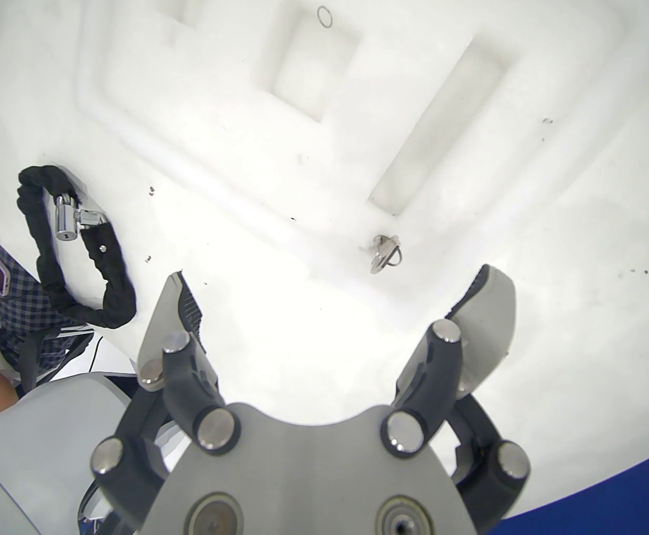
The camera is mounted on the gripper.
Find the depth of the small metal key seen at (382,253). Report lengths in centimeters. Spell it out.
fifteen centimetres

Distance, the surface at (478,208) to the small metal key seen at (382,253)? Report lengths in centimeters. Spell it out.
six centimetres

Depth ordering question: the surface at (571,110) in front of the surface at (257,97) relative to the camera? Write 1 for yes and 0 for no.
1

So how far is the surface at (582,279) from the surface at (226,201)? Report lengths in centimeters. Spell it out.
twenty-five centimetres

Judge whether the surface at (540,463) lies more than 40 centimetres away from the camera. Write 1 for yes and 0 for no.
0

